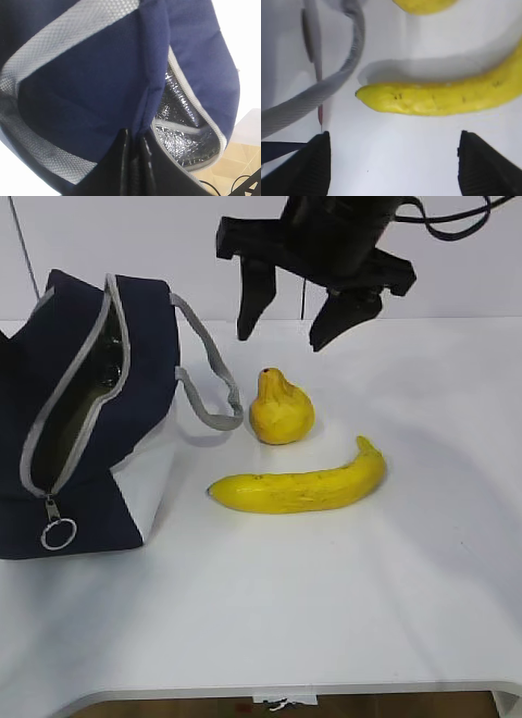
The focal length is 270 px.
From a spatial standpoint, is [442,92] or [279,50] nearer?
[442,92]

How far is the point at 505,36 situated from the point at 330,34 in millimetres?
204

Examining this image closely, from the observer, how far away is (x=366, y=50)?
325 mm

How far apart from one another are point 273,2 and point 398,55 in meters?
0.188

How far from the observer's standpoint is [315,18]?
1.114 ft

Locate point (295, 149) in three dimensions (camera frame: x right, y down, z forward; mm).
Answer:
(-130, 70, 368)

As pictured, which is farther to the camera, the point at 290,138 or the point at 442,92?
the point at 290,138

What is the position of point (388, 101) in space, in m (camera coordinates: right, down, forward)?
(-0.003, 0.003, 0.283)

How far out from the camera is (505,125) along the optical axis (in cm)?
28.3

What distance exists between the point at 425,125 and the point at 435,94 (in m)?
0.052

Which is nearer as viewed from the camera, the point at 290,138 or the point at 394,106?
the point at 394,106

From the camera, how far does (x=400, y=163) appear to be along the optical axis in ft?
1.064

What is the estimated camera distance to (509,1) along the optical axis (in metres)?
0.273

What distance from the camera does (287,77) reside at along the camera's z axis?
36.1cm

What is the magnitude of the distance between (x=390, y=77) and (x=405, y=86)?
38 millimetres

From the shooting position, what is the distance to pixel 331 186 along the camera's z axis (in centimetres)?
35.7

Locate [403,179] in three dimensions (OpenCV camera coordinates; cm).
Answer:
(1.5, 9.8, 32.5)

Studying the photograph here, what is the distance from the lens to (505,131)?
0.933 feet

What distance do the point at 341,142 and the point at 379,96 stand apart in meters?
0.099

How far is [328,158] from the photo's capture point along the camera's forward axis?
11.7cm
